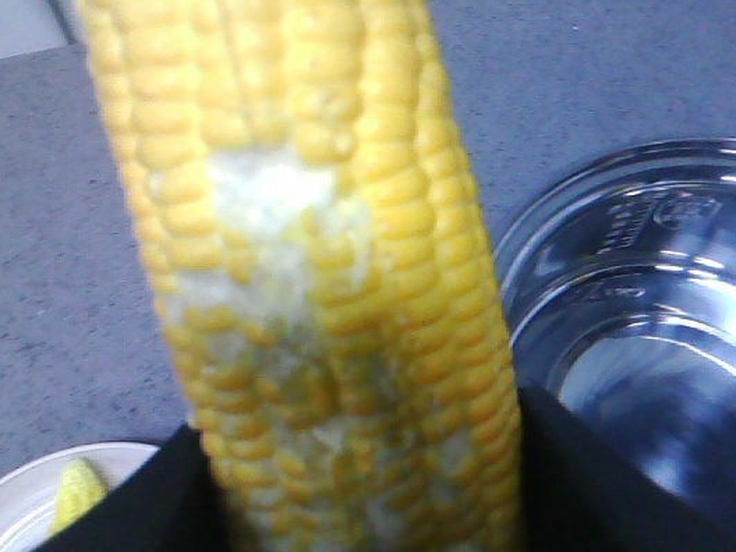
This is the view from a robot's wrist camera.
In this photo, does the spot at pixel (441, 300) lie less than 5.5 centimetres from the point the shot was taken from?
Nope.
What's the camera's distance to the spot at pixel (391, 368)?
Estimated at 9.6 centimetres.
How far off is the spot at pixel (372, 113) from whoever took this picture?
I'd say 8.9 centimetres.
Could you figure out which of the spot at pixel (690, 372) and the spot at pixel (443, 244) is farther away?
The spot at pixel (690, 372) is further.
The spot at pixel (94, 448) — depth?
Maybe 38.0 centimetres.
How far is the spot at pixel (690, 372) located from the spot at pixel (94, 448)?
Roughly 33.3 centimetres.
Give me the depth of the spot at pixel (304, 220).
I'd estimate 9.1 centimetres.
